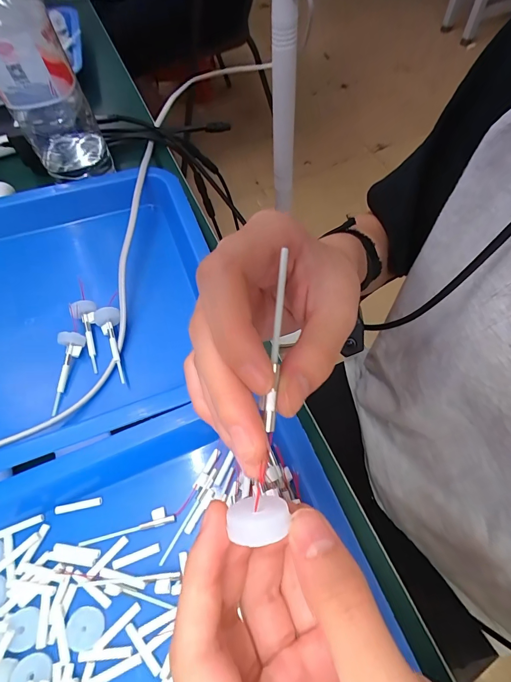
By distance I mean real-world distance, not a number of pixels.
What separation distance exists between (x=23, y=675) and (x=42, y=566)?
52 mm

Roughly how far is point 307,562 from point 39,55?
36.4 cm

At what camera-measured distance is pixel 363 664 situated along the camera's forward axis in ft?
0.30

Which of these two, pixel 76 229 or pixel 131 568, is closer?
pixel 131 568

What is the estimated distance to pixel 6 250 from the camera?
1.212ft

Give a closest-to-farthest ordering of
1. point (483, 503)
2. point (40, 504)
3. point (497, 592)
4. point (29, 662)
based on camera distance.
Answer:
point (29, 662) < point (40, 504) < point (483, 503) < point (497, 592)

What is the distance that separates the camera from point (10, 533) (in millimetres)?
243

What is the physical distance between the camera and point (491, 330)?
23.2 cm

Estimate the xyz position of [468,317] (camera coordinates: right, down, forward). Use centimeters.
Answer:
(14.8, -1.6, 25.2)

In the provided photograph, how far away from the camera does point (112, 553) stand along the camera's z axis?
235 millimetres

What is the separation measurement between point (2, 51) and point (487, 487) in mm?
487

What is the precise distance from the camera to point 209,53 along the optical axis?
1279mm

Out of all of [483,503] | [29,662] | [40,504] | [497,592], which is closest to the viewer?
[29,662]

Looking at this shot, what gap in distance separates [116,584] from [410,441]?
311 mm

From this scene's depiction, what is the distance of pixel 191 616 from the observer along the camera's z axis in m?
0.11

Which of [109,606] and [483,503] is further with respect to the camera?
[483,503]

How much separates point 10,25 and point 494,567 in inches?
22.78

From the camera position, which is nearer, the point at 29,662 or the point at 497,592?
the point at 29,662

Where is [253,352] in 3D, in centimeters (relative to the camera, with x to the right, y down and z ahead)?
(-0.1, 0.4, 11.7)

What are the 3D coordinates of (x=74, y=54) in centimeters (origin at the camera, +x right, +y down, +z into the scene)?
(-25.3, -40.0, 50.8)

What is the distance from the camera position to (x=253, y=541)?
11.0 cm

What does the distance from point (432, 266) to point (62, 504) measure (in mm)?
327

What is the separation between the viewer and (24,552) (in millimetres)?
236
